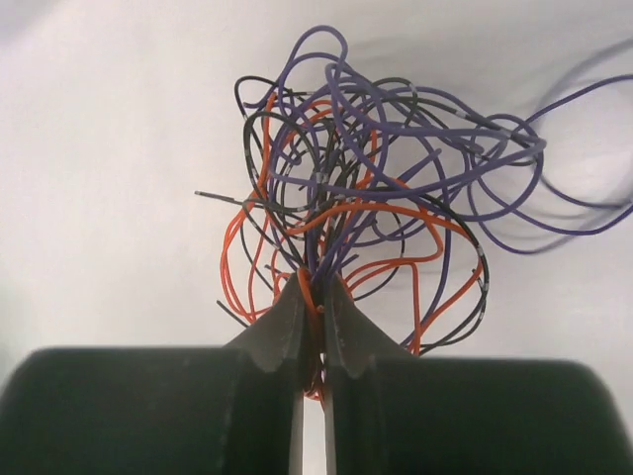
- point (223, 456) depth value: 3 centimetres
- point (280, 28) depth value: 21 centimetres
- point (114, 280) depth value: 32 centimetres
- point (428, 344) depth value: 22 centimetres
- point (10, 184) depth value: 35 centimetres
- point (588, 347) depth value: 19 centimetres
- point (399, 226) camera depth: 21 centimetres
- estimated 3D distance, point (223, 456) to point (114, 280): 33 centimetres
